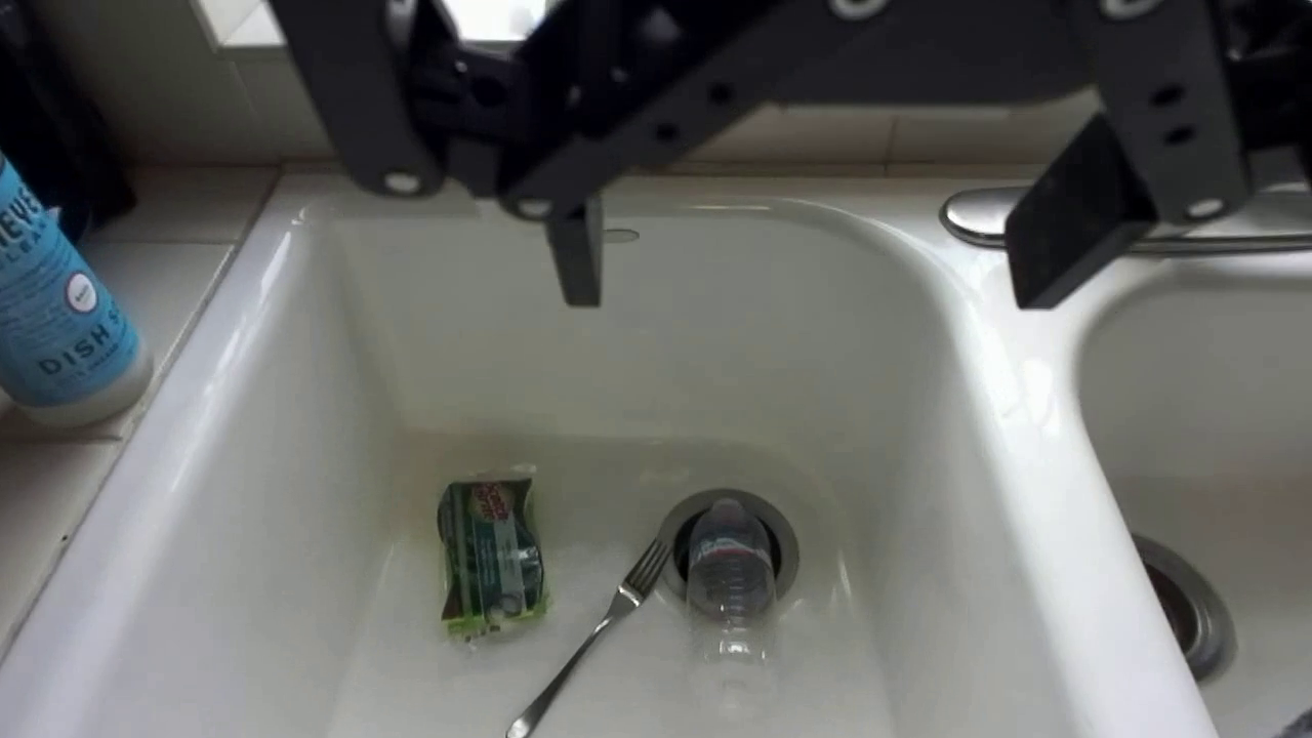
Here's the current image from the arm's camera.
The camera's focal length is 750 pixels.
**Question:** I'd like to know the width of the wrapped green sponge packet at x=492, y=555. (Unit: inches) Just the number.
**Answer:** 2.0

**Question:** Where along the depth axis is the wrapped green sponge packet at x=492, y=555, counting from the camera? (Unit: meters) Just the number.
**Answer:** 0.394

